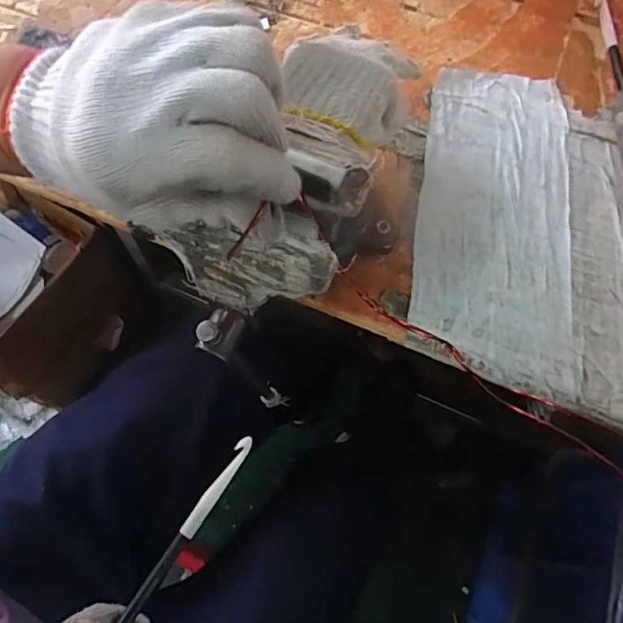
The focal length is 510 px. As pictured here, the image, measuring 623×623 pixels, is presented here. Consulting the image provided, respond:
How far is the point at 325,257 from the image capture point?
26.5 centimetres

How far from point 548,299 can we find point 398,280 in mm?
113

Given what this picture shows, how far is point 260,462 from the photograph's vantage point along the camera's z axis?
111.4 cm

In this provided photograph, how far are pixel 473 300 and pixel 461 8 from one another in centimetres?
33.5

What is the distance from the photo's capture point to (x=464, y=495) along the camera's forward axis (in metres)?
1.06

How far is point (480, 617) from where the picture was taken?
92.8 cm

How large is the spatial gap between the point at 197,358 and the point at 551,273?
305 mm

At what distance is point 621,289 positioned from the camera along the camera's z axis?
0.40 metres

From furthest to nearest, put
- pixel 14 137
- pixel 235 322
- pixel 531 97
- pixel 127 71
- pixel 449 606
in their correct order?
pixel 449 606, pixel 531 97, pixel 235 322, pixel 14 137, pixel 127 71

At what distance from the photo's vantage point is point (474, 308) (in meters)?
0.39

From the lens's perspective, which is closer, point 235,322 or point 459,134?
point 235,322

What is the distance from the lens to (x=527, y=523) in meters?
0.92

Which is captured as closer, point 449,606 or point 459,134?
point 459,134

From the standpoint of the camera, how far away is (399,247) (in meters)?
0.41

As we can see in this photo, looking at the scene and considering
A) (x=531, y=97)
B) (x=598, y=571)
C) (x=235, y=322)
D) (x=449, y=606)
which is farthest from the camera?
(x=449, y=606)

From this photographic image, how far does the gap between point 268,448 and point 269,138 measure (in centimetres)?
99.0

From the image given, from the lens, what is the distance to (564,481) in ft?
2.75

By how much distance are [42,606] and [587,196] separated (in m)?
0.55

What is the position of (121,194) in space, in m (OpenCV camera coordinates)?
(-0.079, -0.049, 0.207)

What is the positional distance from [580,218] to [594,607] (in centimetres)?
51.0

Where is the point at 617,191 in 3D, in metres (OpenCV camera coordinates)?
(0.253, -0.100, 0.433)

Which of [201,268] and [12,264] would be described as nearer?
[201,268]

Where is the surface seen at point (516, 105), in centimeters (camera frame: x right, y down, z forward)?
(18.8, -19.1, 47.4)
